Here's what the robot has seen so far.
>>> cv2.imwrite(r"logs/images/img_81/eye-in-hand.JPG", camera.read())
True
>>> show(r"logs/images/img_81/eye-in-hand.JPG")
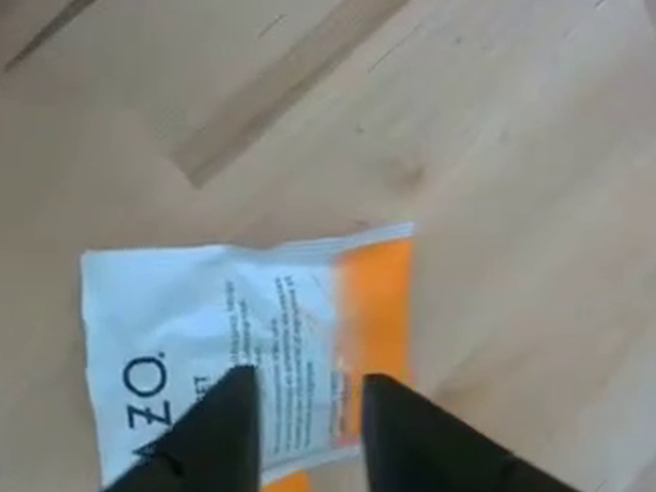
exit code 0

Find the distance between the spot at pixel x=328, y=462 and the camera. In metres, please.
roughly 0.177 metres

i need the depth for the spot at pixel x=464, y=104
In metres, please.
roughly 0.178 metres

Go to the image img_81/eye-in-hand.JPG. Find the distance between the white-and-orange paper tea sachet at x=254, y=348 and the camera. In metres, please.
roughly 0.159 metres

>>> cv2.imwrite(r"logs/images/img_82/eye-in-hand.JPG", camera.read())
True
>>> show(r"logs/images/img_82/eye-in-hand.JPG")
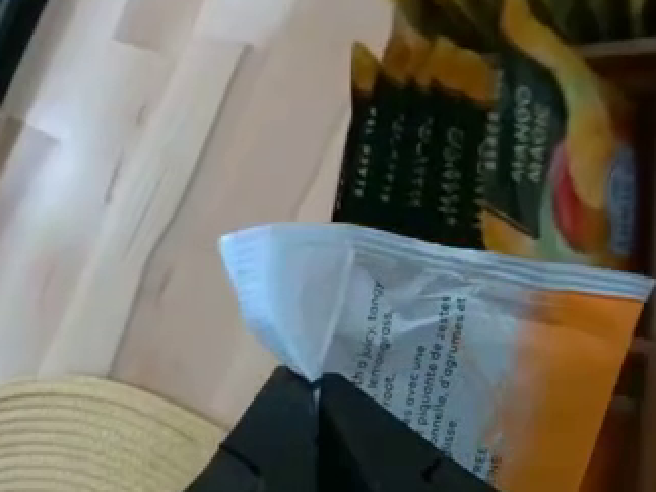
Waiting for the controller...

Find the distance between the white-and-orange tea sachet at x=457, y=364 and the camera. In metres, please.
roughly 0.125 metres

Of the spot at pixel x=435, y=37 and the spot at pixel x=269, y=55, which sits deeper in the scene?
the spot at pixel x=269, y=55

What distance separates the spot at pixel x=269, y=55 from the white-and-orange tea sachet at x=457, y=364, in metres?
roughly 0.194 metres

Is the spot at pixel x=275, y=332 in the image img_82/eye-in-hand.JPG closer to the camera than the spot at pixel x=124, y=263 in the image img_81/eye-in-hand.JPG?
yep

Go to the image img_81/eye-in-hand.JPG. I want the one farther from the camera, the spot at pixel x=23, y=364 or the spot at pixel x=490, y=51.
the spot at pixel x=490, y=51

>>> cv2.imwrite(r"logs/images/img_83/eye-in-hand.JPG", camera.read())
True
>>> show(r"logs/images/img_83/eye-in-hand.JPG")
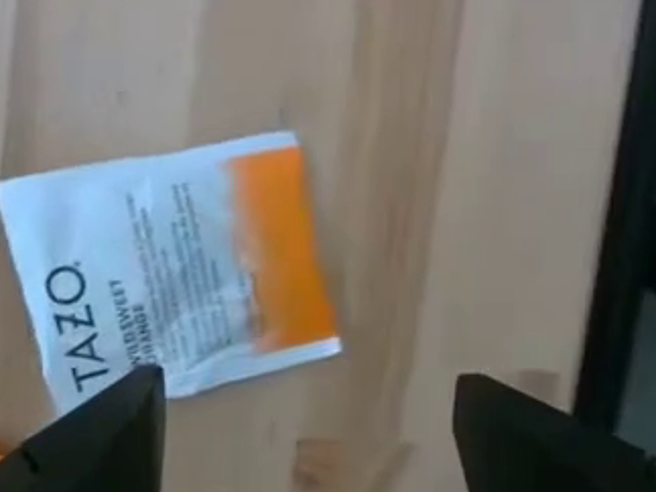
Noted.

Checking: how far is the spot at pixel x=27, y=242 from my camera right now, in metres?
roughly 0.169 metres

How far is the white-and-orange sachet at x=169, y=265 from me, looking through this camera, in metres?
roughly 0.183 metres

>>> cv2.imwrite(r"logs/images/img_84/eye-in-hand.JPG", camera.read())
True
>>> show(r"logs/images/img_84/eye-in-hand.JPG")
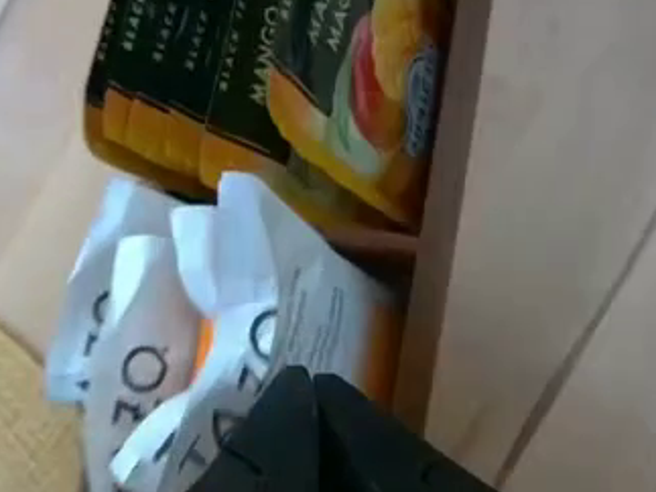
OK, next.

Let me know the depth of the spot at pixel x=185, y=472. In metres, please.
roughly 0.118 metres

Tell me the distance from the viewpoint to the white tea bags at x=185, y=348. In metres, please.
roughly 0.135 metres

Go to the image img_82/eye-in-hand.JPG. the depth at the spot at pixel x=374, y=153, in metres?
roughly 0.178 metres

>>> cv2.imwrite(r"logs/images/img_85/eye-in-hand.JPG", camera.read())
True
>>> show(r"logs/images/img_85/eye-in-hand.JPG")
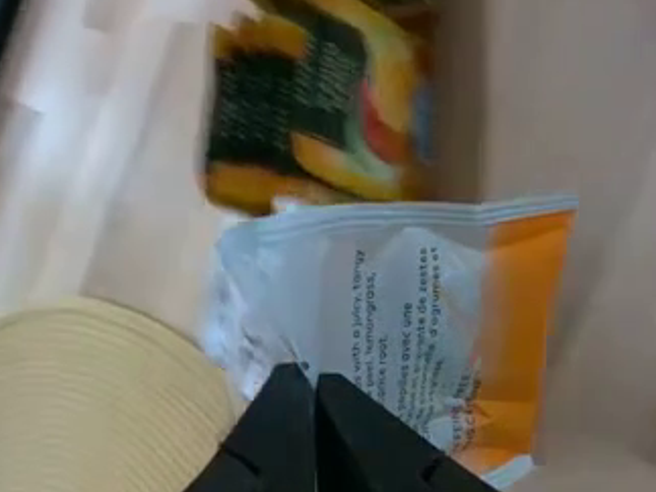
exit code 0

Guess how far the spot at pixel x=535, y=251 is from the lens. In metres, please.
roughly 0.130 metres

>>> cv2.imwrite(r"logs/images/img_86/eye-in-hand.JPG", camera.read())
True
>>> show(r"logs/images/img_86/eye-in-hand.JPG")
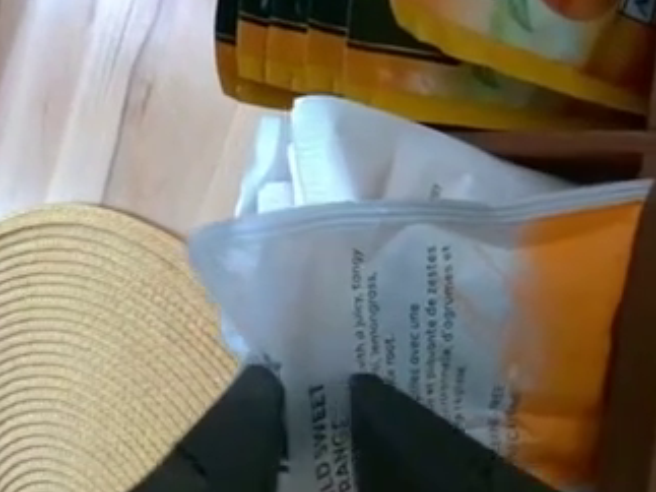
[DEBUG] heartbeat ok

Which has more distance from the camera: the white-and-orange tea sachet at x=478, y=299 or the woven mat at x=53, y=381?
the woven mat

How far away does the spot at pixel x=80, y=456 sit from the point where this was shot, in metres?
roughly 0.274 metres

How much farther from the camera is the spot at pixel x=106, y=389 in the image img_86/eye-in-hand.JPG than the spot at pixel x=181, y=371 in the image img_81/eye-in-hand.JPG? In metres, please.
0.113 metres

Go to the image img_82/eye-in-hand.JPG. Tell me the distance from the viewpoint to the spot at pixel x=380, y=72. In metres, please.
roughly 0.183 metres

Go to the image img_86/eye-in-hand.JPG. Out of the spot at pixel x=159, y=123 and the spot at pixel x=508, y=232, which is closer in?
the spot at pixel x=508, y=232

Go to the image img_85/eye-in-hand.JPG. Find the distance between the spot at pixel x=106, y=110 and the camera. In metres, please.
roughly 0.361 metres

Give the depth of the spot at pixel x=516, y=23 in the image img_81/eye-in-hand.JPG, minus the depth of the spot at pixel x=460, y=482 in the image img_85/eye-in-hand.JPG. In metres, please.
0.113 metres

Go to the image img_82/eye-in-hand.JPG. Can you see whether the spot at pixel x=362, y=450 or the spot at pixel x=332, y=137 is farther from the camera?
the spot at pixel x=332, y=137

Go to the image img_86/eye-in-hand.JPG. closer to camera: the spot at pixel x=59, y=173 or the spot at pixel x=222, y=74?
the spot at pixel x=222, y=74

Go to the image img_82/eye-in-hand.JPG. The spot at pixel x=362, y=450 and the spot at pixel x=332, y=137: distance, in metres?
roughly 0.199 metres

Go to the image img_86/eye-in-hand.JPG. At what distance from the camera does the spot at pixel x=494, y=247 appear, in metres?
roughly 0.109 metres

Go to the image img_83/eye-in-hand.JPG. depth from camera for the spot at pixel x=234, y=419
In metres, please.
roughly 0.194 metres

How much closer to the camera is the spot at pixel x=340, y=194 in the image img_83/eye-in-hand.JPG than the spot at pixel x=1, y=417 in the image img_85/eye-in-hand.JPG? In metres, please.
0.156 metres

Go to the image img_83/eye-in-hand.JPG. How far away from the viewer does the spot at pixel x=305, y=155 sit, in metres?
roughly 0.197 metres

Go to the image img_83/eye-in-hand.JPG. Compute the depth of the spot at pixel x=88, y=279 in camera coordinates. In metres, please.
roughly 0.175 metres

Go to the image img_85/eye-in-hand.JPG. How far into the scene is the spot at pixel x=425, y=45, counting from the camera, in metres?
roughly 0.249 metres

